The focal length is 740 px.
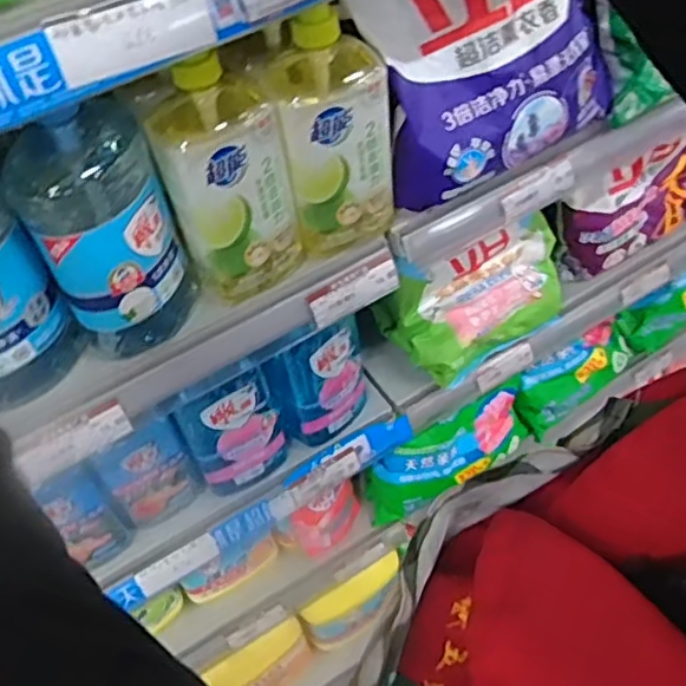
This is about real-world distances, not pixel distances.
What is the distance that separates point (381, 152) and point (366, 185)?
0.102ft

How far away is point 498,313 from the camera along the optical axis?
2.944 ft

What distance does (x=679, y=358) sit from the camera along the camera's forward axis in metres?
1.36

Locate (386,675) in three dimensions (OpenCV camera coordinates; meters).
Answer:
(0.016, 0.125, 0.278)

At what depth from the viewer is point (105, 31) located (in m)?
0.41

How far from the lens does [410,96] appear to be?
627mm

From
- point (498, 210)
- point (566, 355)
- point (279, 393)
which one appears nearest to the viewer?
point (498, 210)

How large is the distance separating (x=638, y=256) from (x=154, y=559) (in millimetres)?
743

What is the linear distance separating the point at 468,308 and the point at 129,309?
0.44 m

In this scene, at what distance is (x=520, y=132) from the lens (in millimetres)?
667

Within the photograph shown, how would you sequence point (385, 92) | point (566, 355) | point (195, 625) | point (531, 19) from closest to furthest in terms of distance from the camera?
point (385, 92) < point (531, 19) < point (195, 625) < point (566, 355)

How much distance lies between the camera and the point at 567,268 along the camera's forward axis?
1011mm

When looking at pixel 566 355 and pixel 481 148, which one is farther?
pixel 566 355

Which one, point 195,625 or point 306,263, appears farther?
point 195,625

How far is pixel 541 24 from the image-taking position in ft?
2.11

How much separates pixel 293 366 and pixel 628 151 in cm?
43.4

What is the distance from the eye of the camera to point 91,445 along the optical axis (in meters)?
0.61

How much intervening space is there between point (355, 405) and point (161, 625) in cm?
42.0

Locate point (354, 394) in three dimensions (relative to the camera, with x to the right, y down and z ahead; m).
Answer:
(0.014, 0.061, 0.872)

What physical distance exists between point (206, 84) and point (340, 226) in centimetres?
17.7

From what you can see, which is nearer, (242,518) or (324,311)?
(324,311)

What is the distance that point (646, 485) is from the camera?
27.5 centimetres

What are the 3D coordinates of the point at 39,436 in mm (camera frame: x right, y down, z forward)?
(-247, 76, 595)
